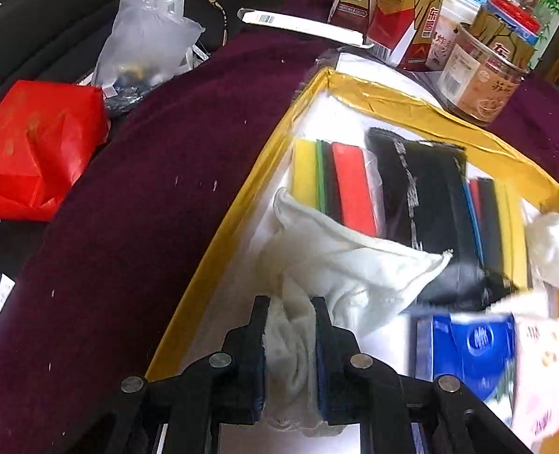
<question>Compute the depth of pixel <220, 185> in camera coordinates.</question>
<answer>16 centimeters</answer>
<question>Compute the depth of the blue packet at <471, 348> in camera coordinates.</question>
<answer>10 centimeters</answer>
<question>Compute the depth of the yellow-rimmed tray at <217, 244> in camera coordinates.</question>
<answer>11 centimeters</answer>
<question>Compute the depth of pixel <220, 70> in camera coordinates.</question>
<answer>21 centimeters</answer>
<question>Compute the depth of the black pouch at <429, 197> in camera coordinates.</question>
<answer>13 centimeters</answer>
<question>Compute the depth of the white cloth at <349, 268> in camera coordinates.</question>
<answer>11 centimeters</answer>
